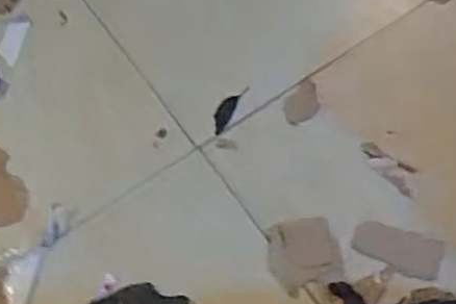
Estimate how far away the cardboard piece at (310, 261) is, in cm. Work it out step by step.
Opposite edges: (269, 227), (296, 296)
Actual span ≈ 12.1 cm
Apparent span = sqrt((296 - 269)^2 + (296 - 227)^2) = 74 px
Focal length ≈ 710 px
Depth = focal length * actual span / apparent span = 710 * 12.1 / 74 = 116.1 cm
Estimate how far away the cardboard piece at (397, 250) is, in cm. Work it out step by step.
Opposite edges: (352, 236), (441, 264)
Actual span ≈ 15.4 cm
Apparent span = sqrt((441 - 352)^2 + (264 - 236)^2) = 93 px
Depth = focal length * actual span / apparent span = 710 * 15.4 / 93 = 117.6 cm
